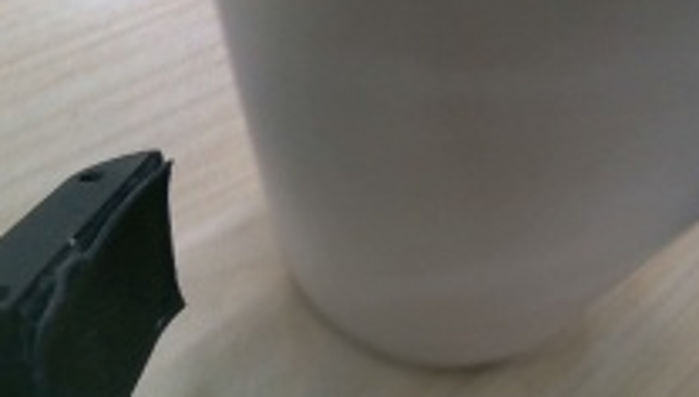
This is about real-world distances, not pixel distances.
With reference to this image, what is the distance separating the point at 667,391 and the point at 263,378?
0.234 feet

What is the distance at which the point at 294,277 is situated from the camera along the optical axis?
5.29 inches

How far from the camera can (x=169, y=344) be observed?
12.9cm

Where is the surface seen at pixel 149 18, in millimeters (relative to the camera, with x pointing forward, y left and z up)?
(168, 46, 42)

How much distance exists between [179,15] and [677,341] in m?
0.127

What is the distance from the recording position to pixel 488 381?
12.9cm

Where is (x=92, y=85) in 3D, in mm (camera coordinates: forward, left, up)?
(157, 55, 24)

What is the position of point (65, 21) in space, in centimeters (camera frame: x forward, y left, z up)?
(16.6, 6.4, 4.0)

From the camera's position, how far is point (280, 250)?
134 millimetres

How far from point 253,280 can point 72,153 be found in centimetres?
4.6

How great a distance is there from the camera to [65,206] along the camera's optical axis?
0.082m

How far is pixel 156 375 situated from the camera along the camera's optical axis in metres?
0.127

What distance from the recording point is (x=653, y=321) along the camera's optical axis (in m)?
0.137

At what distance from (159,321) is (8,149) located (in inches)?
2.80

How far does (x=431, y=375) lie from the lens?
129 mm

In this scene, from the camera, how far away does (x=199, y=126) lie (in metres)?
0.154
